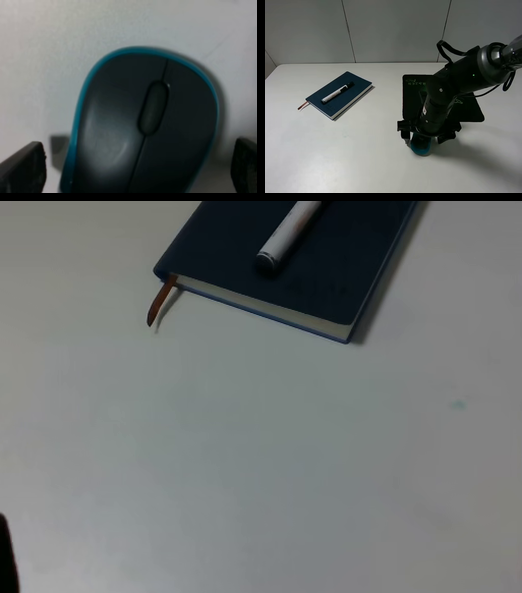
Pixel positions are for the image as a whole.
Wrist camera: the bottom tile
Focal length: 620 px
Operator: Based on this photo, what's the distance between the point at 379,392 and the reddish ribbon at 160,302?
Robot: Just about 0.164 meters.
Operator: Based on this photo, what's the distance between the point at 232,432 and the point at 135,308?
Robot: Just about 0.124 meters.
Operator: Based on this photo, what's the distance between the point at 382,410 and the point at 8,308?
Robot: Just about 0.275 meters.
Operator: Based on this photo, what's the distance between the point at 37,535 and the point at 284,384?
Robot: Just about 0.302 meters.
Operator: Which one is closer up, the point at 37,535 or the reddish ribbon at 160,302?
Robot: It's the point at 37,535.
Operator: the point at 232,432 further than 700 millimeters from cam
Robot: No.
